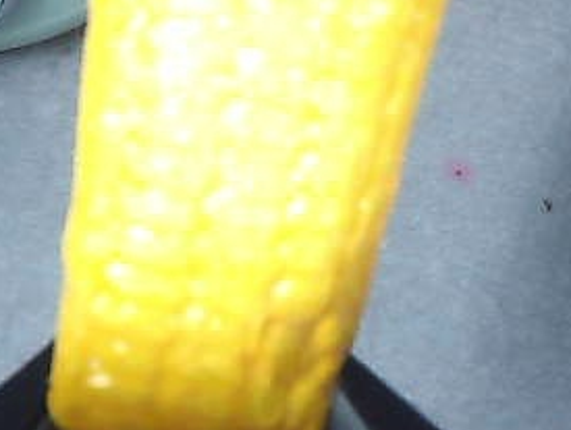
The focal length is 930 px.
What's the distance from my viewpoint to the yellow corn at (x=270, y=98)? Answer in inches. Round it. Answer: 4 in
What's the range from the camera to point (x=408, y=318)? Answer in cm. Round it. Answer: 37 cm
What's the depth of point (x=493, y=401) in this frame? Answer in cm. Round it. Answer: 36 cm
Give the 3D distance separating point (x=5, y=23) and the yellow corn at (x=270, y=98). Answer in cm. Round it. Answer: 31 cm
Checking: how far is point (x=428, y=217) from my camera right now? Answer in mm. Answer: 389 mm
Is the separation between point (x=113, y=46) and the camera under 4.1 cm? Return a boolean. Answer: false
